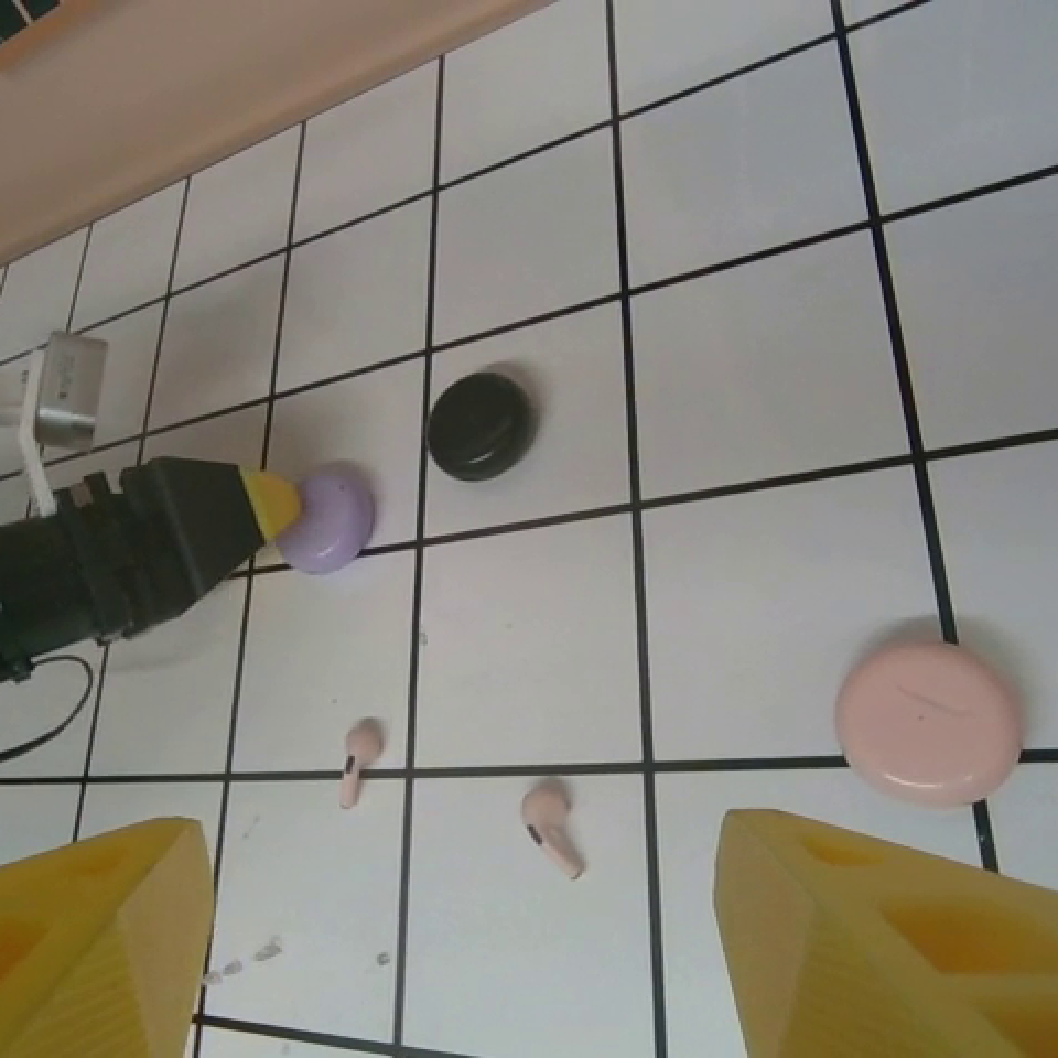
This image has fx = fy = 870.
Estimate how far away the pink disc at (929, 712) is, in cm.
25.4
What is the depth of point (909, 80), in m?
0.342
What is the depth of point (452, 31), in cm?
50.2
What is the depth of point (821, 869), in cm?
7.4
